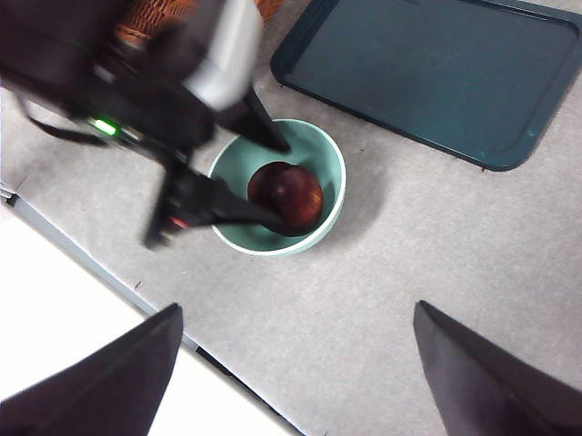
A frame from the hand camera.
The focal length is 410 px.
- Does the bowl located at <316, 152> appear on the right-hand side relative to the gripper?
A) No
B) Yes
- B) Yes
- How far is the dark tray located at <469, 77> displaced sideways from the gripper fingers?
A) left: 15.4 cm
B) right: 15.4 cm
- B) right: 15.4 cm
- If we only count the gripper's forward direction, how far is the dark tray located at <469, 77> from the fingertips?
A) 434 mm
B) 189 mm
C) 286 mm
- C) 286 mm
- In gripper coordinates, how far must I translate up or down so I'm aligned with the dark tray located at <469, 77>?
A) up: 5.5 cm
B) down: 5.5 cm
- A) up: 5.5 cm
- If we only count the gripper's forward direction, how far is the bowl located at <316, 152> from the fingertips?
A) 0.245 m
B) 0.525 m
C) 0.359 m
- A) 0.245 m
